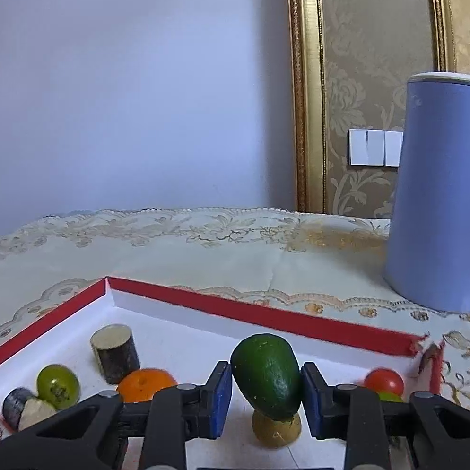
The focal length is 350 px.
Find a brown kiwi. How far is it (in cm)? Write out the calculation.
Pixel: (277, 432)
Edge pixels: (252, 429), (301, 432)
Size in pixels = sqrt((301 - 252)**2 + (432 - 429)**2) = 49 px
Physical size ~ 2.8 cm
Distance = focal length * physical size / size in pixels = 350 * 2.8 / 49 = 20.0 cm
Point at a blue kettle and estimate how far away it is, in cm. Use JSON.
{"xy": [467, 188], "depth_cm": 26.9}
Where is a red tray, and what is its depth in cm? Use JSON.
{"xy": [269, 318], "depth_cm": 27.9}
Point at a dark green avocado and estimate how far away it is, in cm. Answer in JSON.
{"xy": [268, 374], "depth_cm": 12.9}
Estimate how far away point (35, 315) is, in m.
0.344
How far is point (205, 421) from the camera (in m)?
0.093
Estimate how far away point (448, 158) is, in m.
0.269
